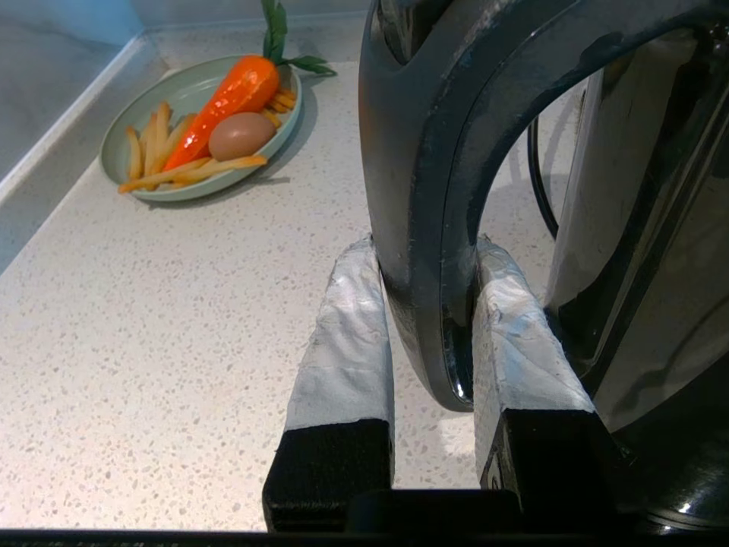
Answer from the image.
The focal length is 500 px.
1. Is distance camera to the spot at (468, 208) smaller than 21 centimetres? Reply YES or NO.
YES.
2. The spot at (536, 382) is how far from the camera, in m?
0.086 metres.
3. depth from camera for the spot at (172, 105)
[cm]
51.5 centimetres.
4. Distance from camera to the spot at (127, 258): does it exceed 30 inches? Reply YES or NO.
NO.
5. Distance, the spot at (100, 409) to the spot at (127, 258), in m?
0.135 metres.
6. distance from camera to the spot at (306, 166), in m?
0.437 metres.
